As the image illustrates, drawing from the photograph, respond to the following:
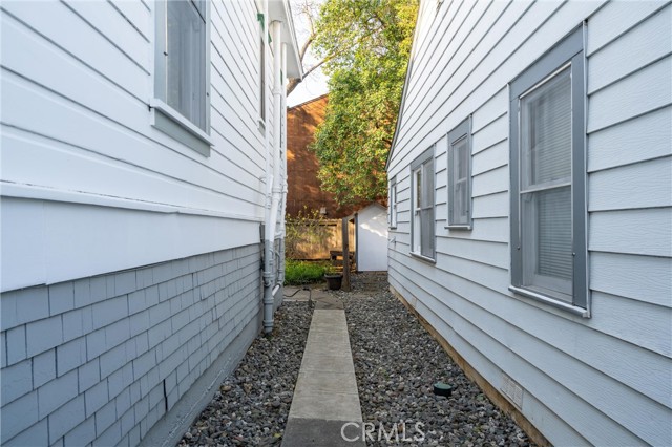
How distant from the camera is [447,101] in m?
5.15

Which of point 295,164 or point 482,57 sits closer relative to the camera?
point 482,57

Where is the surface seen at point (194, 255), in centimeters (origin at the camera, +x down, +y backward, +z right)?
(24, -332, -104)

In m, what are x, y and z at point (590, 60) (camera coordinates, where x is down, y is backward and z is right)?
(-0.85, -2.34, 1.32)

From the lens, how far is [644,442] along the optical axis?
194 cm

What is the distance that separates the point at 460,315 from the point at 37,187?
13.0 ft

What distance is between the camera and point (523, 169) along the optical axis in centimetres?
319

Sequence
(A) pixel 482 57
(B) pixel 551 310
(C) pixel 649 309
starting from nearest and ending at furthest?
(C) pixel 649 309, (B) pixel 551 310, (A) pixel 482 57

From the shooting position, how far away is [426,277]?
20.5ft

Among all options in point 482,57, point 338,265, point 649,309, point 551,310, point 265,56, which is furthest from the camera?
point 338,265

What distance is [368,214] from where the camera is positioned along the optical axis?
1516 centimetres

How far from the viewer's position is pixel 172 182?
9.27 feet

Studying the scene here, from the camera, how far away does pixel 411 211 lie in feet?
24.5

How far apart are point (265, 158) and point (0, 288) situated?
523cm

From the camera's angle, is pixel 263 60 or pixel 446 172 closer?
pixel 446 172

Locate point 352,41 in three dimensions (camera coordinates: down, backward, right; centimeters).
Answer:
(-640, -1588, 57)

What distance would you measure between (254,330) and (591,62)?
15.6 feet

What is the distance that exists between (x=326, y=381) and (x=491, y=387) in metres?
1.48

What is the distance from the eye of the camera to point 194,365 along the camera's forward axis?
332cm

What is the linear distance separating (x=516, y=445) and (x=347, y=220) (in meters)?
8.38

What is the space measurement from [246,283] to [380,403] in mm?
2163

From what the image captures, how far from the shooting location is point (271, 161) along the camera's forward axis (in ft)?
23.2
